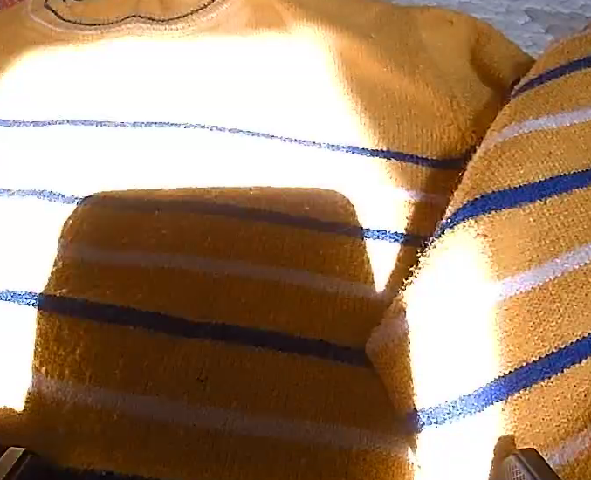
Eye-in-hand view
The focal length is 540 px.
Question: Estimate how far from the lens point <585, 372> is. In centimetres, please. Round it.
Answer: 10

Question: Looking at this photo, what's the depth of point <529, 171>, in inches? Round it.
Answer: 5

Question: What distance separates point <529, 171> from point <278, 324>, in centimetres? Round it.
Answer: 7

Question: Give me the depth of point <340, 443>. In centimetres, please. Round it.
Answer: 10

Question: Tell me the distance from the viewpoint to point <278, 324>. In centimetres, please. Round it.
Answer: 12

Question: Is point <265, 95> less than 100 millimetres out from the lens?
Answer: No

